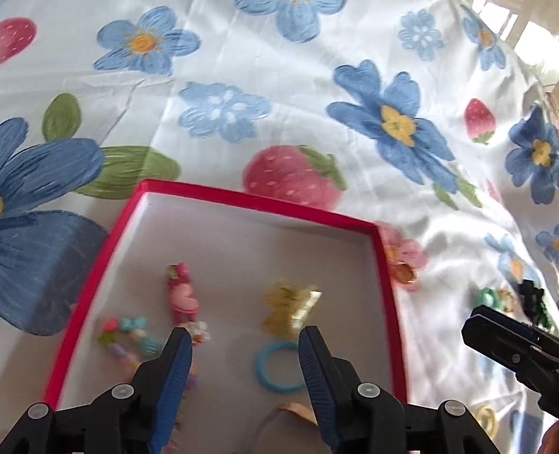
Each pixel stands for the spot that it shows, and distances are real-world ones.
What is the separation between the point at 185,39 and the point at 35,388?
435mm

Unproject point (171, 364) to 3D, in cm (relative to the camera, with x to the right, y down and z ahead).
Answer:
(-3.5, 4.5, 8.6)

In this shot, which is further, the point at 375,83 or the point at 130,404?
the point at 375,83

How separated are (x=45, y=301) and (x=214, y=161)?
215mm

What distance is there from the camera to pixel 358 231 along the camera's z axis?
270 millimetres

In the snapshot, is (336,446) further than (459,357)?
No

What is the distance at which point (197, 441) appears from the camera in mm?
135

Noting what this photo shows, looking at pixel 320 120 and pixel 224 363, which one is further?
pixel 320 120

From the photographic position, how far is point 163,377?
0.079m

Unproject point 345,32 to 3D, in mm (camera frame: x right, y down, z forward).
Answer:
(117, -323, 413)

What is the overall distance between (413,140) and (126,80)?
0.469 metres

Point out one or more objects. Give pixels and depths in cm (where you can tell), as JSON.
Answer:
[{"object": "gold ring", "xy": [405, 273]}, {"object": "tiled floor", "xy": [541, 33]}, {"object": "pink heart hair clip", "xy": [183, 298], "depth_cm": 18.7}, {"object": "blue ring", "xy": [275, 366]}]

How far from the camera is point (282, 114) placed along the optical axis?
376mm

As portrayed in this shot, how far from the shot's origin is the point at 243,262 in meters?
0.230

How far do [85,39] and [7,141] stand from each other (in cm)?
20.0

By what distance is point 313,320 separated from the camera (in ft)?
0.693

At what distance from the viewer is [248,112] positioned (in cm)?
35.6

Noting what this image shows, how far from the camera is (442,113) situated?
21.48 inches
